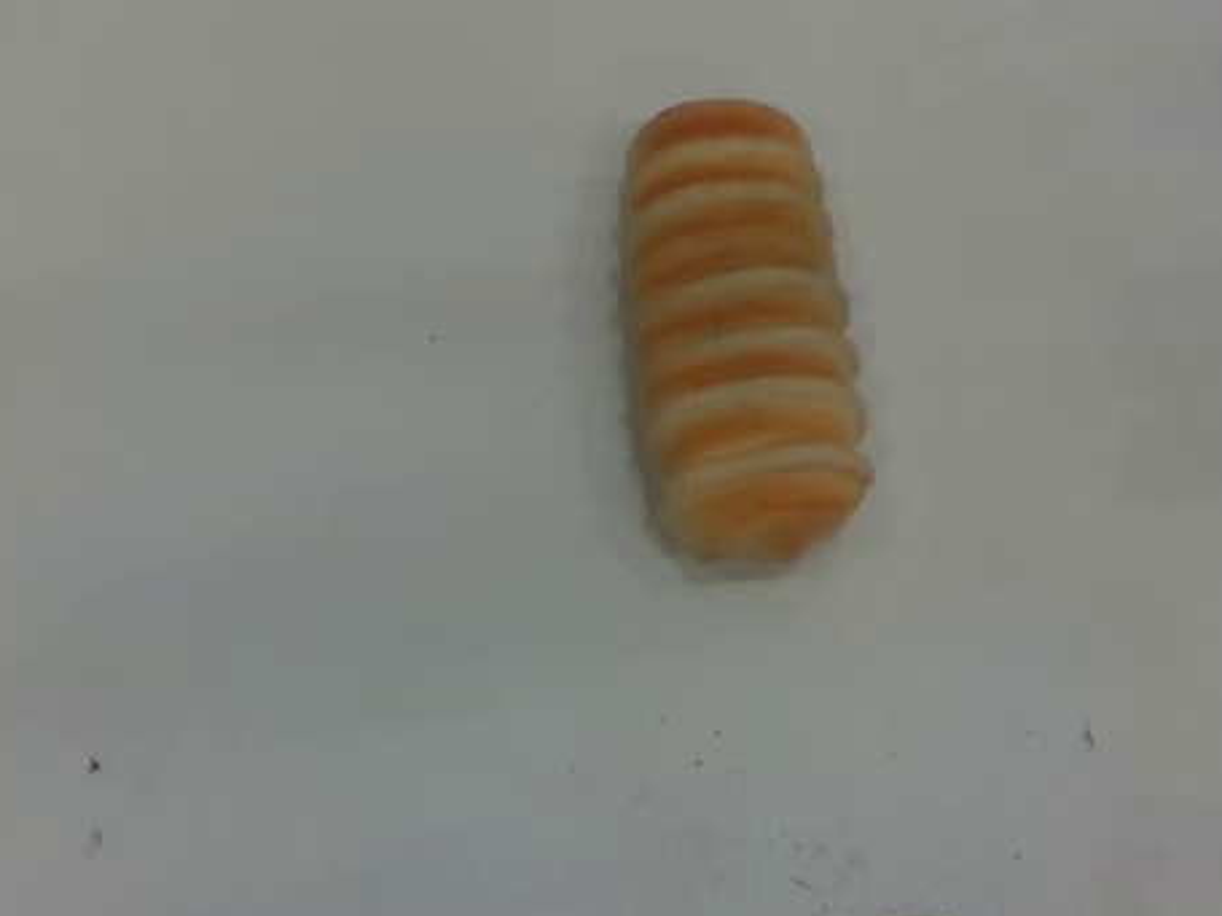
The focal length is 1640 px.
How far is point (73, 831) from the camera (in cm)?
43.9
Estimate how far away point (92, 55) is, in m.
0.534
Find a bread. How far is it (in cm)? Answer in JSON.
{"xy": [737, 307], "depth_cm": 46.3}
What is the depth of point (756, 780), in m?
0.450
